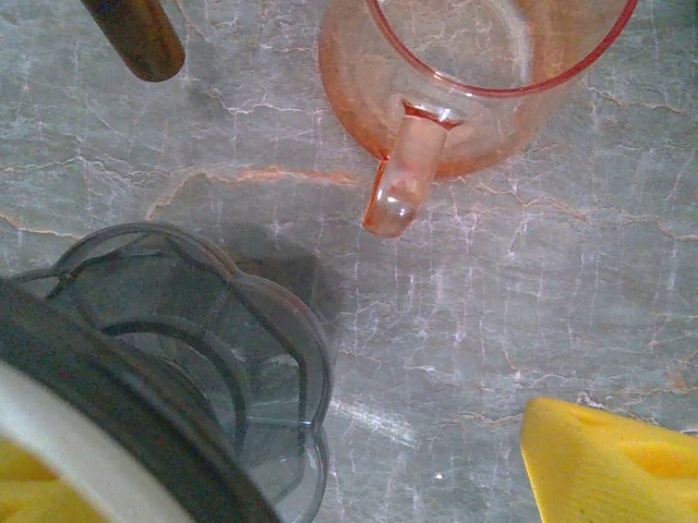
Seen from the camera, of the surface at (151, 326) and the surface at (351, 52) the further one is the surface at (351, 52).
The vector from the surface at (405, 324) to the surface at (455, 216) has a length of 6 cm.
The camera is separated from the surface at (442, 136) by 13 cm.
